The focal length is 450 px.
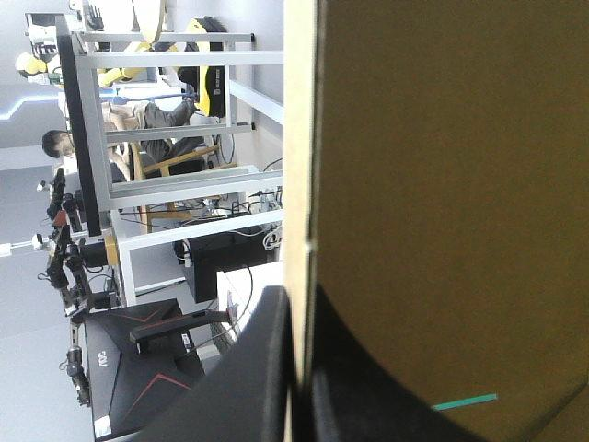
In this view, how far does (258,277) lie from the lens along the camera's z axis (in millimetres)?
1866

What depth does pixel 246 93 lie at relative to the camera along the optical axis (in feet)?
8.364

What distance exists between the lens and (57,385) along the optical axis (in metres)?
2.517

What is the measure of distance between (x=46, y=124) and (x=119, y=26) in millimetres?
2092

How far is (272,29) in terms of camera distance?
2221mm

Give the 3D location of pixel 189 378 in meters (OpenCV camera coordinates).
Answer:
(-0.336, 0.596, 1.517)

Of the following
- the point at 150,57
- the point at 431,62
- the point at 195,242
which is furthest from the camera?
the point at 195,242

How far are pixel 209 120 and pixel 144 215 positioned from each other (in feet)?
2.714

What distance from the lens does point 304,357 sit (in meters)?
0.085

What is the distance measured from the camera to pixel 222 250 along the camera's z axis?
234.7 centimetres

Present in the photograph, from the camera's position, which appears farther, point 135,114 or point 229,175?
point 135,114

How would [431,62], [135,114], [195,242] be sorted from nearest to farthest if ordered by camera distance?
[431,62] < [195,242] < [135,114]

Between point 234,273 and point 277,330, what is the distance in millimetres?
1876

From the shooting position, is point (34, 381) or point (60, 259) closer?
point (60, 259)

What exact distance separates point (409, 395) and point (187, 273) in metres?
2.486

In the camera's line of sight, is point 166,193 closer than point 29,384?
Yes

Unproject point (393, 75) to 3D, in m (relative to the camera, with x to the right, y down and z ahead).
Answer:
(0.025, -0.029, 0.109)

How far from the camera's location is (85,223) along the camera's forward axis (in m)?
1.864

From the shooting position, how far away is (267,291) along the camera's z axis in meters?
0.110

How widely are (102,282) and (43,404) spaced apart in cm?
72.1

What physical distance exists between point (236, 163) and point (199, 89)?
0.547 metres

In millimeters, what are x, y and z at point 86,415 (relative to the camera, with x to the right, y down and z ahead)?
(-1055, 1124, 2371)

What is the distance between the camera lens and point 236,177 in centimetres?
210.1
